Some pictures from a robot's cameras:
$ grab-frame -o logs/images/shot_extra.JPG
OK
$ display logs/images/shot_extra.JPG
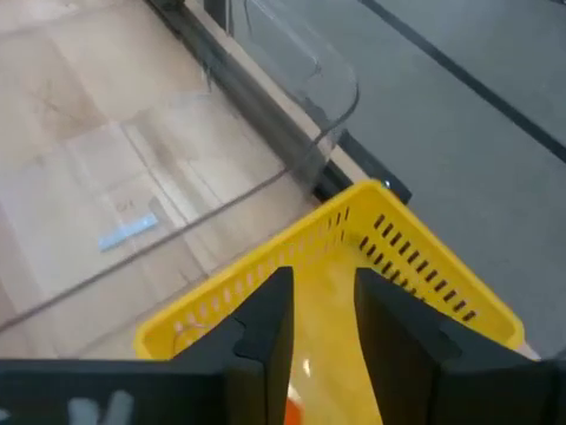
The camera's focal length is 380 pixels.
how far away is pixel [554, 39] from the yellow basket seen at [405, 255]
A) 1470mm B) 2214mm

B) 2214mm

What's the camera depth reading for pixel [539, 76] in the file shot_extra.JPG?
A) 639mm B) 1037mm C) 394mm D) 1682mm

D) 1682mm

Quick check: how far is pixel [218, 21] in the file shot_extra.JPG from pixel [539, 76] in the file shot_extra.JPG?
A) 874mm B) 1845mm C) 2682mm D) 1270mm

B) 1845mm

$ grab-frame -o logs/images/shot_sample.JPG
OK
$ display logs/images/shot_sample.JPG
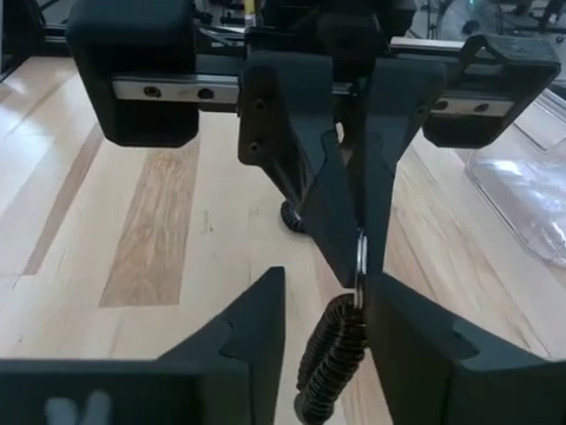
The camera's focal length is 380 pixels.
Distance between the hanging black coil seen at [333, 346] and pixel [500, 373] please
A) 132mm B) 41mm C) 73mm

C) 73mm

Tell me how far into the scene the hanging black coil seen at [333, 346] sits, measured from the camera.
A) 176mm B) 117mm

B) 117mm

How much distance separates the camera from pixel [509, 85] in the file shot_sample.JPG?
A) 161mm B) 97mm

A) 161mm

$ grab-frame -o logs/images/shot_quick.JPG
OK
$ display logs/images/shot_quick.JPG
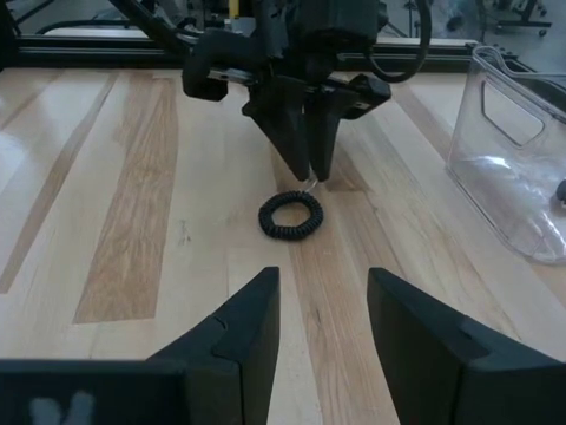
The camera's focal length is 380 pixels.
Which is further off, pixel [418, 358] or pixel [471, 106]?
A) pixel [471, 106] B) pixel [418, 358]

A) pixel [471, 106]

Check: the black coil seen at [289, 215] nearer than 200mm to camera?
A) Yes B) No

B) No

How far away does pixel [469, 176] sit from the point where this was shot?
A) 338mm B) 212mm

A) 338mm

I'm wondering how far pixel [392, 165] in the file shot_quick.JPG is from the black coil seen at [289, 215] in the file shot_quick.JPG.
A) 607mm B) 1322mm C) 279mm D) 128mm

D) 128mm

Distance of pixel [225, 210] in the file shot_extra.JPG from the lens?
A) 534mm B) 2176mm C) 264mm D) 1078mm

C) 264mm

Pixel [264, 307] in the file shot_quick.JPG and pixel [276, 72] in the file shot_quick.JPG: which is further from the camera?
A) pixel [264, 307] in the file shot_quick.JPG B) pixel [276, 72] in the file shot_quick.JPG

B) pixel [276, 72] in the file shot_quick.JPG

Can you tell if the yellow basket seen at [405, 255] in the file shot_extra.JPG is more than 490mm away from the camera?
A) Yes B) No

B) No

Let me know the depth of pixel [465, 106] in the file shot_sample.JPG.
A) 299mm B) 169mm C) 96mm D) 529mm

B) 169mm

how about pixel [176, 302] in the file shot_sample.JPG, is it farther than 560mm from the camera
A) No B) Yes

A) No

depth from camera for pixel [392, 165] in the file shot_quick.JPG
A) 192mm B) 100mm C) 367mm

C) 367mm

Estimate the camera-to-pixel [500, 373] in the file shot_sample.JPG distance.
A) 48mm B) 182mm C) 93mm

A) 48mm

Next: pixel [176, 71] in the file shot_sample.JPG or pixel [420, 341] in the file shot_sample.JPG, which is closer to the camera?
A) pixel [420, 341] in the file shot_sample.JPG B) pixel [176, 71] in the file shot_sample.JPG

A) pixel [420, 341] in the file shot_sample.JPG

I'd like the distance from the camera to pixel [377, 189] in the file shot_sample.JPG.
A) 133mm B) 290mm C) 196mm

A) 133mm

